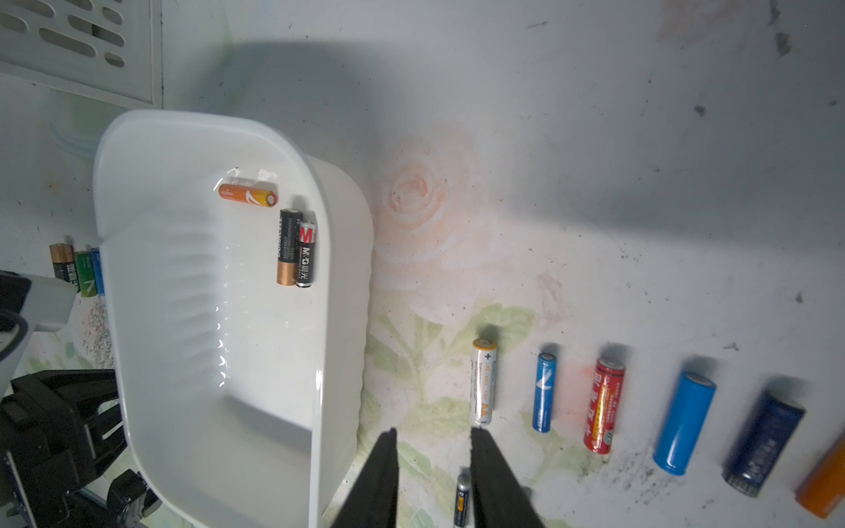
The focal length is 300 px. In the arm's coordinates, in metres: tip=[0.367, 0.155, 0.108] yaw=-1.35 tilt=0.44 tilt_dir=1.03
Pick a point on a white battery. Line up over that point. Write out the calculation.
White battery: at (482, 345)
Spot straight below the gripper: (427, 441)
Error right in the picture: about 0.005 m
Error up in the picture: about -0.003 m
Picture right, in the arm's axes = (cos(yaw), sin(yaw)) = (cos(-1.35), sin(-1.35)) = (0.219, -0.976)
Picture up, in the arm's axes = (-sin(yaw), cos(yaw)) = (0.976, 0.219)
Move = error right * picture right + error up * picture up = 0.005 * (0.219, -0.976) + (-0.003) * (0.976, 0.219) = (-0.002, -0.006) m
New position = tip + move = (0.367, 0.155) + (-0.002, -0.006) = (0.365, 0.149) m
Distance to move = sqrt((-0.002)^2 + (-0.006)^2) = 0.006 m
Lined up already (within 0.02 m)? 0.006 < 0.02, so yes
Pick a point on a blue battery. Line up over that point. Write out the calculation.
Blue battery: at (696, 389)
Spot straight below the gripper: (427, 441)
Error right in the picture: about 0.108 m
Error up in the picture: about -0.010 m (measured in the arm's xy plane; from this camera angle, the point appears above the landing spot)
Picture right, in the arm's axes = (cos(yaw), sin(yaw)) = (cos(-1.35), sin(-1.35)) = (0.219, -0.976)
Picture up, in the arm's axes = (-sin(yaw), cos(yaw)) = (0.976, 0.219)
Move = error right * picture right + error up * picture up = 0.108 * (0.219, -0.976) + (-0.010) * (0.976, 0.219) = (0.014, -0.108) m
New position = tip + move = (0.367, 0.155) + (0.014, -0.108) = (0.381, 0.047) m
Distance to move = sqrt(0.014^2 + (-0.108)^2) = 0.109 m
Lined up already (within 0.02 m)? 0.109 >= 0.02, so no
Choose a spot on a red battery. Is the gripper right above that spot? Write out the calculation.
Red battery: at (608, 376)
Spot straight below the gripper: (427, 441)
Error right in the picture: about 0.072 m
Error up in the picture: about -0.010 m (measured in the arm's xy plane; from this camera angle, the point appears above the landing spot)
Picture right, in the arm's axes = (cos(yaw), sin(yaw)) = (cos(-1.35), sin(-1.35)) = (0.219, -0.976)
Picture up, in the arm's axes = (-sin(yaw), cos(yaw)) = (0.976, 0.219)
Move = error right * picture right + error up * picture up = 0.072 * (0.219, -0.976) + (-0.010) * (0.976, 0.219) = (0.006, -0.072) m
New position = tip + move = (0.367, 0.155) + (0.006, -0.072) = (0.373, 0.083) m
Distance to move = sqrt(0.006^2 + (-0.072)^2) = 0.072 m
Lined up (within 0.02 m)? 0.072 >= 0.02, so no
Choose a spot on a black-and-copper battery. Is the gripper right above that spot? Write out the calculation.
Black-and-copper battery: at (288, 215)
Spot straight below the gripper: (427, 441)
Error right in the picture: about -0.123 m
Error up in the picture: about 0.068 m
Picture right, in the arm's axes = (cos(yaw), sin(yaw)) = (cos(-1.35), sin(-1.35)) = (0.219, -0.976)
Picture up, in the arm's axes = (-sin(yaw), cos(yaw)) = (0.976, 0.219)
Move = error right * picture right + error up * picture up = -0.123 * (0.219, -0.976) + 0.068 * (0.976, 0.219) = (0.039, 0.135) m
New position = tip + move = (0.367, 0.155) + (0.039, 0.135) = (0.406, 0.290) m
Distance to move = sqrt(0.039^2 + 0.135^2) = 0.141 m
Lined up (within 0.02 m)? 0.141 >= 0.02, so no
